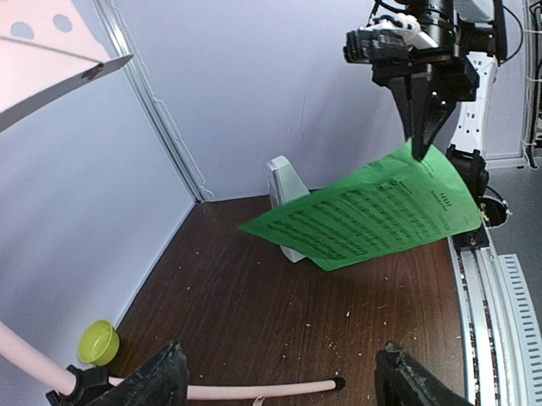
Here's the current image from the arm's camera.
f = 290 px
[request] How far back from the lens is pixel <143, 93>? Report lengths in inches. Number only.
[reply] 28.8
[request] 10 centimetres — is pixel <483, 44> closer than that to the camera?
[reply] no
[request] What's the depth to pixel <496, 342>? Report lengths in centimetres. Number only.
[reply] 30.0
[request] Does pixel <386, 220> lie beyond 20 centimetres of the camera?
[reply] yes
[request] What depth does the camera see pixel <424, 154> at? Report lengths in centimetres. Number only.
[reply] 24.8
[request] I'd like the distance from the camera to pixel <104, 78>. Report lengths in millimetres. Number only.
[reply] 624
